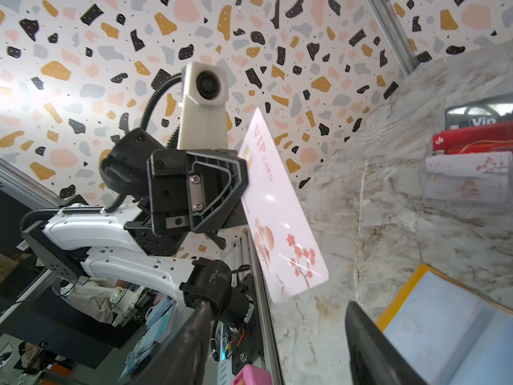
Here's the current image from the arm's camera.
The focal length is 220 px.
If the black card at (x=487, y=115) is tapped gently on its left side as the camera sees it, so it shifts a bit, are the white card at (x=280, y=213) and the black card at (x=487, y=115) closer together or further apart afterwards?
Answer:
further apart
If this photo were cropped to just its right half, would most of the black card at (x=487, y=115) survive the crop?
Answer:
yes
Once the image is turned upside down by a half-turn rotation, is the white card at (x=280, y=213) on the right or left of the red card at (x=477, y=137)?
Answer:
right
Which side of centre would the red card at (x=477, y=137) appear on in a copy of this photo wrongly mirrored left-to-right once, right or left?
Answer:
left
If the two objects were slid sideways until they lined up along the camera's line of sight, which would be blocked from view, the black card at (x=487, y=115) or the white card at (x=280, y=213)?
Answer:
the black card
